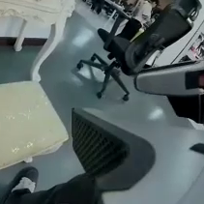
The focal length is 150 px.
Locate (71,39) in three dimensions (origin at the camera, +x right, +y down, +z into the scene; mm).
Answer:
(-369, -853, 1924)

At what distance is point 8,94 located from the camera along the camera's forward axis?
0.43m

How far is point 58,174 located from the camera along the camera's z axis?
85.0 centimetres

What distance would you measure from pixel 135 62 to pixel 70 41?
0.93 metres

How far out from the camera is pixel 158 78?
0.644 ft

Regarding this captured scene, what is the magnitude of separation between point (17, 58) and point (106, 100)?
3.119ft

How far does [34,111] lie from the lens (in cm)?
47.4

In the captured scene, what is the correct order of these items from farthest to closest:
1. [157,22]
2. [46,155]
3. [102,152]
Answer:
1. [157,22]
2. [46,155]
3. [102,152]

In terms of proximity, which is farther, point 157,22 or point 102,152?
point 157,22

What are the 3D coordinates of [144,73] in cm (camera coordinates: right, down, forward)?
(5.5, -3.4, 20.4)

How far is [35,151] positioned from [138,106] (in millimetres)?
1649

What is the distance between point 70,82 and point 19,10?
0.91m

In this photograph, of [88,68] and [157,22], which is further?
[88,68]

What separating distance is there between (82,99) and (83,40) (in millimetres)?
1204

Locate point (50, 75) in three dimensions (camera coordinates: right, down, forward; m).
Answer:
(-0.426, -0.210, 1.228)

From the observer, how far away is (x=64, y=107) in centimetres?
114.9

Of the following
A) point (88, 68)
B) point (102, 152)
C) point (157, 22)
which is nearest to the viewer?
point (102, 152)

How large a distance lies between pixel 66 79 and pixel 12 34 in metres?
0.65

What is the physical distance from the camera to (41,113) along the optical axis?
19.26 inches

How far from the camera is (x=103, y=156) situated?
8.6 centimetres

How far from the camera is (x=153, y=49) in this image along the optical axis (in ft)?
4.60

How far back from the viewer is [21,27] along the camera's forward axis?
0.93 m
